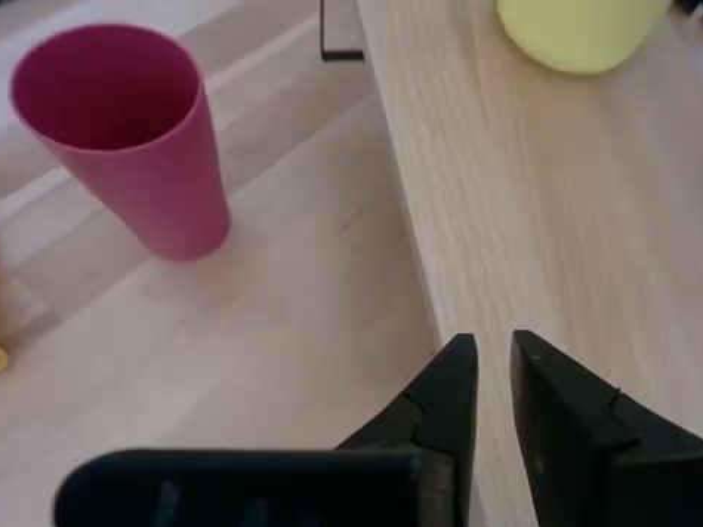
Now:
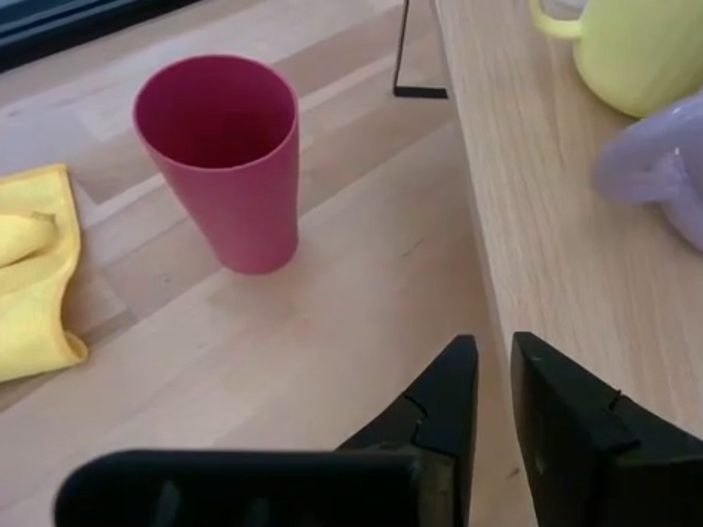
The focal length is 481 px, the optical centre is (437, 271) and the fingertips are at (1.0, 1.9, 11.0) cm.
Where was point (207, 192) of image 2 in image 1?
[113, 176]
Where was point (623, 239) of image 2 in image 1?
[554, 195]
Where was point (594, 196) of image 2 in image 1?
[522, 154]
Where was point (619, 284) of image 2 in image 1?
[549, 240]
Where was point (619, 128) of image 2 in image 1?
[547, 81]
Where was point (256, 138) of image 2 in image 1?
[166, 114]
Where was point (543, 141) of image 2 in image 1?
[467, 103]
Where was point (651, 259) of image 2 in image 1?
[582, 213]
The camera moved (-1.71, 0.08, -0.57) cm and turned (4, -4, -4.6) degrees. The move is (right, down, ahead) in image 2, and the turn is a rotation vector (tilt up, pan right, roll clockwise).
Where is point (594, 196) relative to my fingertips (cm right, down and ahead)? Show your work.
In image 1: (522, 154)
Lens distortion: small
Corrected for the turn = (522, 154) rotated by (-4, 4, 4.6) degrees = (563, 196)
Parallax in x = 563 - 594 = -31 px
Pixels from centre = 563 - 437 = 126 px
Depth = (focal length * move right - pixels from centre * move ahead) / parallax = (481 * (-1.71) - 126 * (-0.57)) / (-31) = (-822.51 - (-71.82)) / (-31) = -750.69 / (-31) = 24.2 cm
Right of the camera = (x - centre x) * depth / focal length = (594 - 437) * 24.2 / 481 = 7.9 cm
Down from the camera = (y - centre y) * depth / focal length = (196 - 271) * 24.2 / 481 = -3.8 cm
From the fingertips = (right, down, depth) - fingertips = (7.9, -3.8, 24.2) - (1.0, 1.9, 11.0) = (6.9, -5.7, 13.2) cm
Between the fingers? no
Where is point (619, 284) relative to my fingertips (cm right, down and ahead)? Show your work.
In image 1: (549, 240)
Lens distortion: small
Corrected for the turn = (549, 240) rotated by (-4, 4, 4.6) degrees = (586, 284)
Parallax in x = 586 - 619 = -33 px
Pixels from centre = 586 - 437 = 149 px
Depth = (focal length * move right - pixels from centre * move ahead) / parallax = (481 * (-1.71) - 149 * (-0.57)) / (-33) = (-822.51 - (-84.93)) / (-33) = -737.58 / (-33) = 22.4 cm
Right of the camera = (x - centre x) * depth / focal length = (619 - 437) * 22.4 / 481 = 8.5 cm
Down from the camera = (y - centre y) * depth / focal length = (284 - 271) * 22.4 / 481 = 0.6 cm
From the fingertips = (right, down, depth) - fingertips = (8.5, 0.6, 22.4) - (1.0, 1.9, 11.0) = (7.5, -1.3, 11.4) cm
Between the fingers? no
